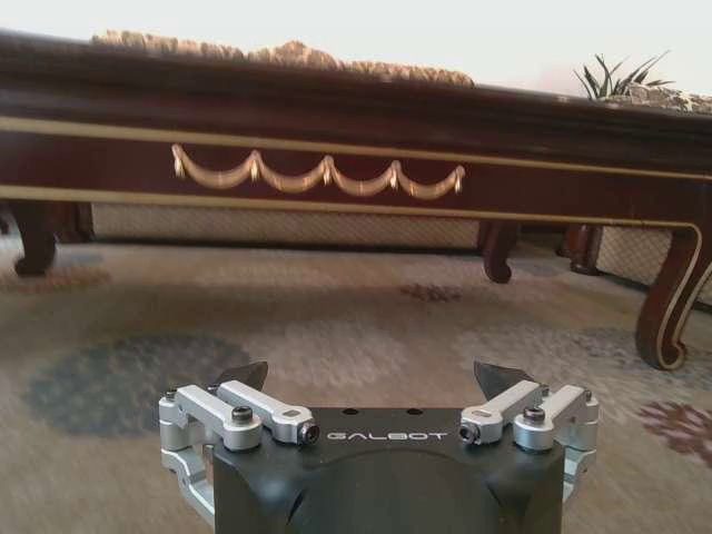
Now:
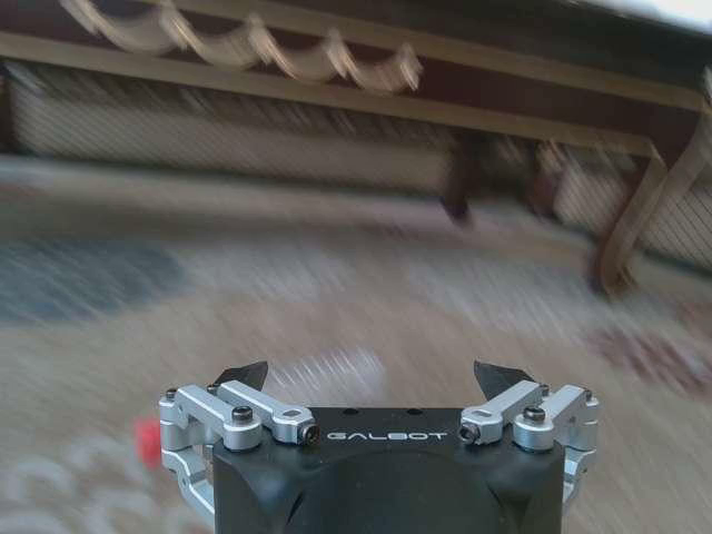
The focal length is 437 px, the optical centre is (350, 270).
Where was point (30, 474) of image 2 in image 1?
out of view
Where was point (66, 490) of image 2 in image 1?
out of view
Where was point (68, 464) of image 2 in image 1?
out of view
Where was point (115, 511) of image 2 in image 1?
out of view
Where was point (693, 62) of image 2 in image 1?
out of view
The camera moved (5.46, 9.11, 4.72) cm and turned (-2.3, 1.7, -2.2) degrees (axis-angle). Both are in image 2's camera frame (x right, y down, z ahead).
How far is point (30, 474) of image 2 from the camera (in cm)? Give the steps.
Match in image 1: out of view, so can't triangulate
Depth by eye ~ 37.0 cm
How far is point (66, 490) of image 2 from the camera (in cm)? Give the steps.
Match in image 1: out of view, so can't triangulate
Depth by eye ~ 36.3 cm
